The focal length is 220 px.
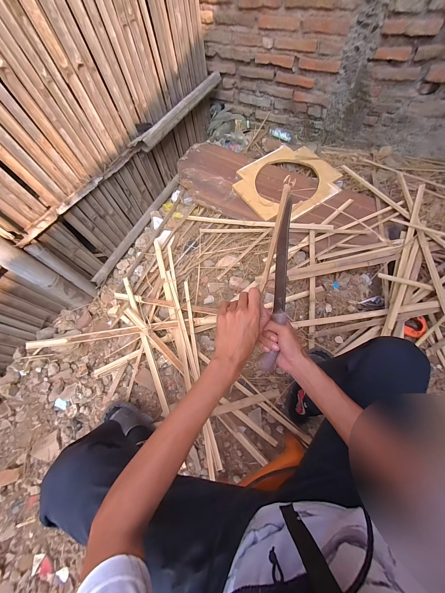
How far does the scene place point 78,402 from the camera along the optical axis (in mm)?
879

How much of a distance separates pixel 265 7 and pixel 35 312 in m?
1.698

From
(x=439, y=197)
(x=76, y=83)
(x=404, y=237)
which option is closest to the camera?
(x=76, y=83)

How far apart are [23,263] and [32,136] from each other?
15.95 inches

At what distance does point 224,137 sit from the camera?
4.600ft

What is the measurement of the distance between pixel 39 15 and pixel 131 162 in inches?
18.01

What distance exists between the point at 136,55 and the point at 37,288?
3.255 feet

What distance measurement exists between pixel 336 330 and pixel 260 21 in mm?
1486

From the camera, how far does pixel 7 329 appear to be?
34.10 inches

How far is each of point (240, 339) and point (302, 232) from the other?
0.819m

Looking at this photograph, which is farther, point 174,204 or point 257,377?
point 174,204

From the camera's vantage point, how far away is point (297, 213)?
3.582ft

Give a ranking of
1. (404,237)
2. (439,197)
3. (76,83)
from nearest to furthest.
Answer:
(76,83), (404,237), (439,197)

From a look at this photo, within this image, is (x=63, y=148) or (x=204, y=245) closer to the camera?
(x=63, y=148)

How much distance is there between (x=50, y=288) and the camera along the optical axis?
2.879 ft

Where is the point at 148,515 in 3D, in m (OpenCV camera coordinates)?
(-0.097, 0.287, 0.294)

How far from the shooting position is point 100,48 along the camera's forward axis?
771mm

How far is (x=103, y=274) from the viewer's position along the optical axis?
104.9 cm

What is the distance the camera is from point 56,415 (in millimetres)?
864

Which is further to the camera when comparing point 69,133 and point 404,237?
point 404,237

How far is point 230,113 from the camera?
4.645 feet

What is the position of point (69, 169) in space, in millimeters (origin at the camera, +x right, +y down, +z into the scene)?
(-564, -470, 829)

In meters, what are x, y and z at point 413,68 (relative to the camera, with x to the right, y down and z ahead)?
(0.852, -1.018, 1.001)
